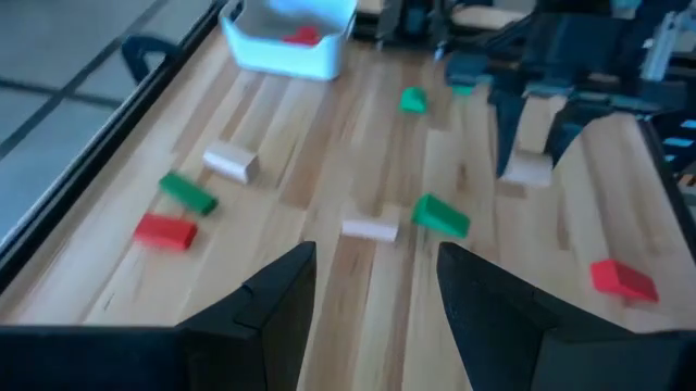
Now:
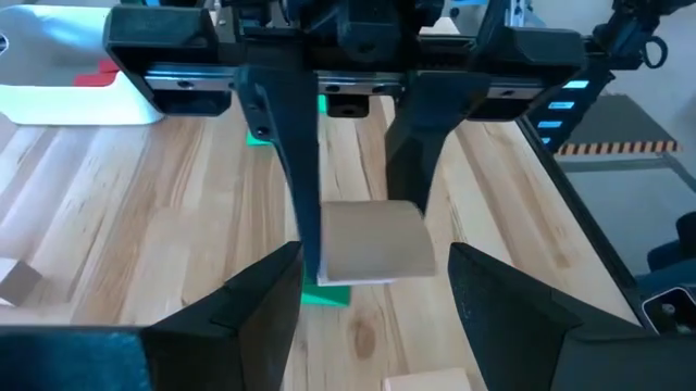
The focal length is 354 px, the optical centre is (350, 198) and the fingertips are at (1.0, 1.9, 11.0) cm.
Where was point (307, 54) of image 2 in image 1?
[520, 69]
